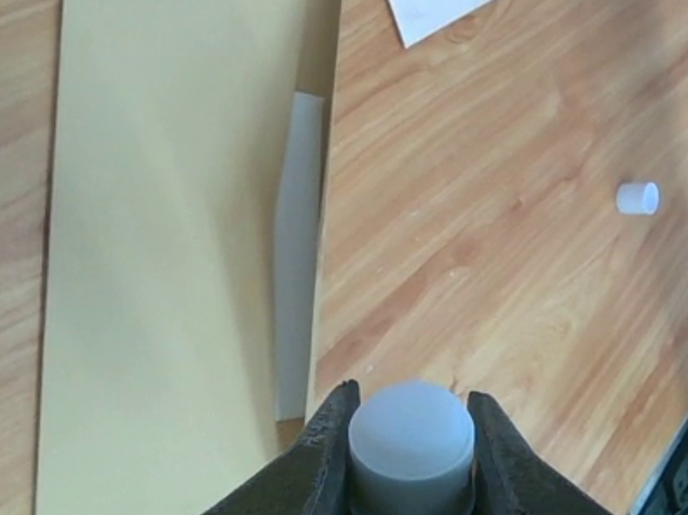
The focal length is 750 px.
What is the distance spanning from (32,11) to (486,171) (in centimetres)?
22.5

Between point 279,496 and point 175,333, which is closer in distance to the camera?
point 279,496

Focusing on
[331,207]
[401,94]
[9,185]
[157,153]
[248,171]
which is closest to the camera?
[9,185]

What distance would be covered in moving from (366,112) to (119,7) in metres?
0.112

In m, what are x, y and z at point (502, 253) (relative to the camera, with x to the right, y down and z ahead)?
(0.086, -0.002, 0.400)

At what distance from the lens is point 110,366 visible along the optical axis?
25.6 cm

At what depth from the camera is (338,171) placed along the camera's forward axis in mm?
321

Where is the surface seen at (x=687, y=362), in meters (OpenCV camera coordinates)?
(0.273, 0.083, 0.569)

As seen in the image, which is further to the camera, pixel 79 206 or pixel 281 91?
pixel 281 91

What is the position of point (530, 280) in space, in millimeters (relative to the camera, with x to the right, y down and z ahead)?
(106, 13, 418)

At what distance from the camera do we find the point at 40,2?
24.1 centimetres

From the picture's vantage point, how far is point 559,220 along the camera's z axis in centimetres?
43.6

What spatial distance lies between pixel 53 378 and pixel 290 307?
0.309 ft

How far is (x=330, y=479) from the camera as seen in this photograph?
95 mm

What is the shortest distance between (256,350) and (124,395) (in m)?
0.054

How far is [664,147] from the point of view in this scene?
1.720 feet

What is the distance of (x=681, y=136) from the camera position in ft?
1.775

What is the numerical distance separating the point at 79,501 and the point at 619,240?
0.369 meters

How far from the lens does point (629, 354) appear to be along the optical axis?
0.504 m

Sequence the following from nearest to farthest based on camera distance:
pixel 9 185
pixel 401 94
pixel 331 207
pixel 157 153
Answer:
pixel 9 185
pixel 157 153
pixel 331 207
pixel 401 94

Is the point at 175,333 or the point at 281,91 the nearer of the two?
the point at 175,333

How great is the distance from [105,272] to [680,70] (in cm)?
45.0

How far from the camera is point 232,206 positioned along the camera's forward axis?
0.285m
